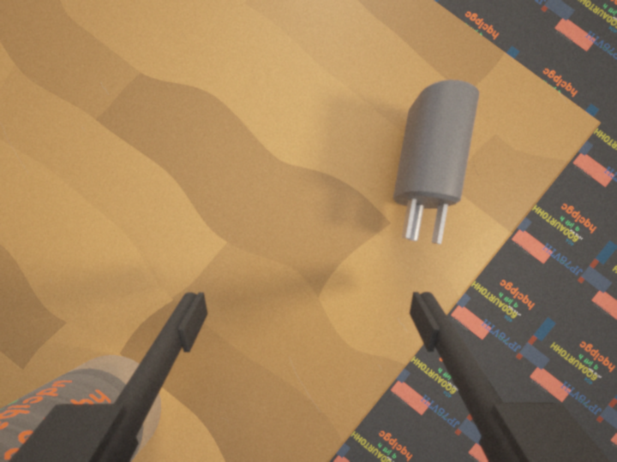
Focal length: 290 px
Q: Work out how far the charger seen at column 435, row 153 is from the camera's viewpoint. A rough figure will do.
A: It's about 107 mm away.
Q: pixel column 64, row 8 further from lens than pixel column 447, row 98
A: Yes.
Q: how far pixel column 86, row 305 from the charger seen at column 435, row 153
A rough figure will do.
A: roughly 181 mm
